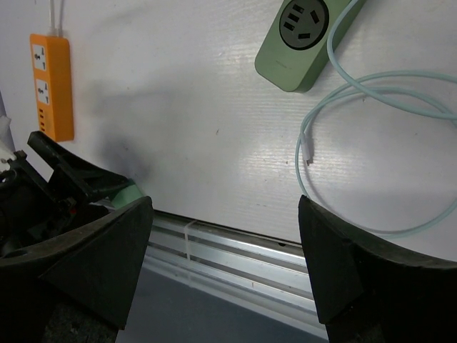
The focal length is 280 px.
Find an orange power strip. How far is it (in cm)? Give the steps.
Location: (51, 86)
Opposite edges: (35, 88), (71, 86)
Size in the image = sqrt((71 - 35)^2 + (88 - 86)^2) = 36 px
Real size ≈ 5.7 cm
Depth = focal length * real size / size in the image = 280 * 5.7 / 36 = 44.3 cm
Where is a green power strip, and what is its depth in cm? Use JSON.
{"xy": [300, 39], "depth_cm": 20.3}
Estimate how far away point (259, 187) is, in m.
0.289
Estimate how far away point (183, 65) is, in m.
0.306
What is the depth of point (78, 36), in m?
0.395
